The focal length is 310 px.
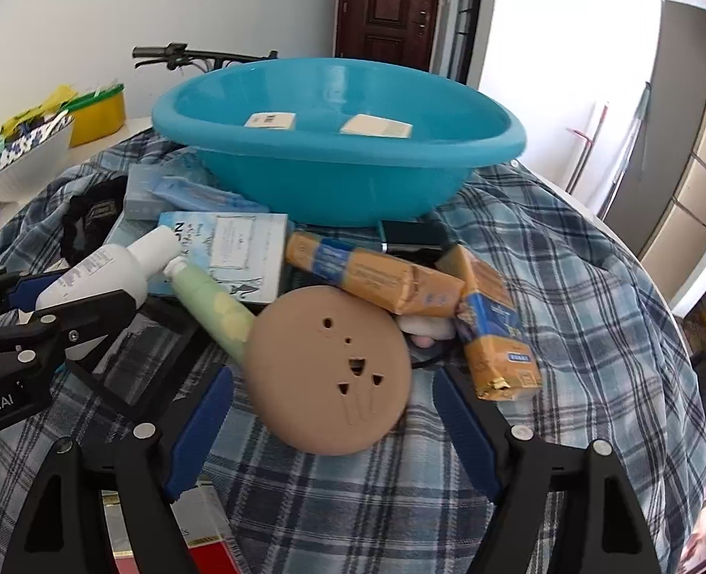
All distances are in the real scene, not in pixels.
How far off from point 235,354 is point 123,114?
0.57 meters

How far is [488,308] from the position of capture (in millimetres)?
147

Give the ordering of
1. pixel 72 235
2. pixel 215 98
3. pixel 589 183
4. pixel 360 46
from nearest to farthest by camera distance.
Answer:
pixel 72 235
pixel 215 98
pixel 589 183
pixel 360 46

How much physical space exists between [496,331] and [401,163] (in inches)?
3.63

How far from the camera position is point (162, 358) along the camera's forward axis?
0.15 m

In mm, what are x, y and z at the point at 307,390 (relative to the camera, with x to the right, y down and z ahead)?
(-18, 41, 118)

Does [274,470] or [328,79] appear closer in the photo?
[274,470]

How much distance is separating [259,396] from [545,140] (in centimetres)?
160.8

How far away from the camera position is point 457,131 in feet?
0.96

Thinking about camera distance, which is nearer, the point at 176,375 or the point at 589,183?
the point at 176,375

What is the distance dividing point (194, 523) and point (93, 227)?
21.0cm

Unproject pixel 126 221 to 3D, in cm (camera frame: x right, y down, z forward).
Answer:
(-14.6, -4.2, 16.1)

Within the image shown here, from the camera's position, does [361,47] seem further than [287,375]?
Yes

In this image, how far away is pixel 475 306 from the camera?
14.4 centimetres

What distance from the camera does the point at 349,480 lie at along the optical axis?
0.12 meters

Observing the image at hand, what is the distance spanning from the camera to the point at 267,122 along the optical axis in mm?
272

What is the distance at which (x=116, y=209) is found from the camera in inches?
7.10

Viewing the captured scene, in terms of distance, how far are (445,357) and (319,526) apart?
4.29 inches

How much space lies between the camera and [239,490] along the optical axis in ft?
0.36

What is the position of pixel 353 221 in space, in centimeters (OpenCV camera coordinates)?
(0.0, -4.7, 22.0)

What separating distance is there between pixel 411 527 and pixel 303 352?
0.307 ft

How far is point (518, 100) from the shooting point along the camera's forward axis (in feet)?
3.55

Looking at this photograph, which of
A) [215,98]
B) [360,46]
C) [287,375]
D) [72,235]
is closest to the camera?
[287,375]
